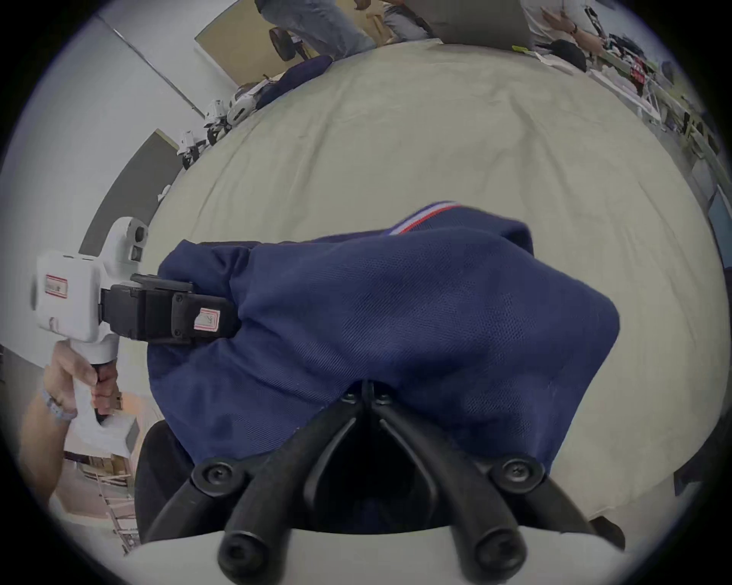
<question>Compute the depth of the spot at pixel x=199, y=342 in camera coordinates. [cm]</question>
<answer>13.7 centimetres</answer>
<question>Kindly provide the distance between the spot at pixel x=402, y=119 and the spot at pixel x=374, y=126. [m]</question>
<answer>0.032 metres</answer>
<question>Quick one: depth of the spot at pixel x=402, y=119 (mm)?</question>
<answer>187 millimetres</answer>
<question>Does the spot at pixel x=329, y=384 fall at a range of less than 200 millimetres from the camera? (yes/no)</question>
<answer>yes</answer>
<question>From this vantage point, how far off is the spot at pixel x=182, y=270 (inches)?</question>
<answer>5.6 inches</answer>
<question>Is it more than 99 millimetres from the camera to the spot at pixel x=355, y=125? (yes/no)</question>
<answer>yes</answer>
